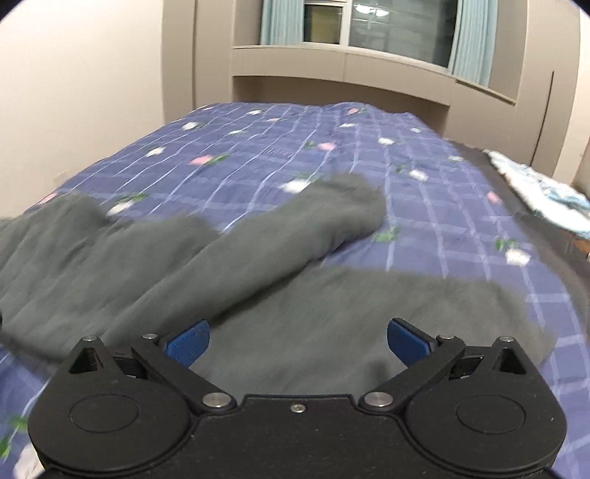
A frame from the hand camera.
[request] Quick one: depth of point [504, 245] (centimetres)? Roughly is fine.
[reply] It's roughly 33cm from the lens.
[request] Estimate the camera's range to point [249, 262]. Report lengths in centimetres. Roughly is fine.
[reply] Estimated at 22cm.
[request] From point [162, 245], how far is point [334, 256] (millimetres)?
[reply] That's roughly 170mm.
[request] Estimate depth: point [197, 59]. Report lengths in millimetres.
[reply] That's 1346mm.
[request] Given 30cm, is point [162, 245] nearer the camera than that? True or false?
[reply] true
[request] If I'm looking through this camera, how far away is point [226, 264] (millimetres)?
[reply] I'd estimate 212mm.
